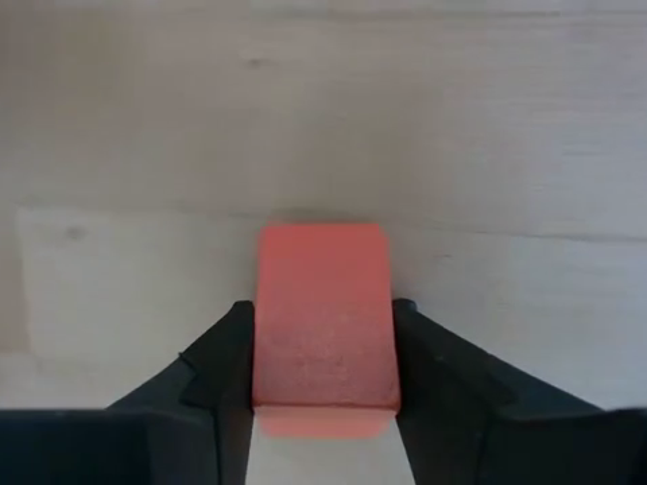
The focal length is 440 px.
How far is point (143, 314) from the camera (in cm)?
11.9
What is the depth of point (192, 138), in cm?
10.6
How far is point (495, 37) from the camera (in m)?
0.09
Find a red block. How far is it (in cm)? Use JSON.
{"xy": [325, 303], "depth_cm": 9.1}
